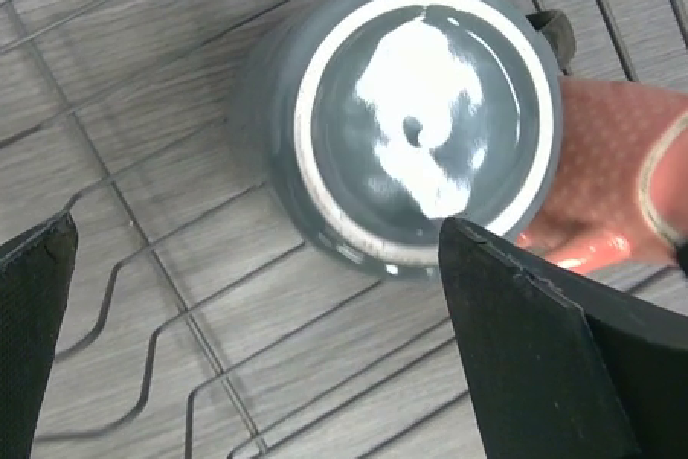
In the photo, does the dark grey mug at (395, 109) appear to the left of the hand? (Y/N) N
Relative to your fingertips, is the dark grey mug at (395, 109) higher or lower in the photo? higher
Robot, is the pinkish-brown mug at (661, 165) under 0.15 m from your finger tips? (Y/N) Y
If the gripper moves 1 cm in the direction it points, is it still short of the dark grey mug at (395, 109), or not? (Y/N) Y
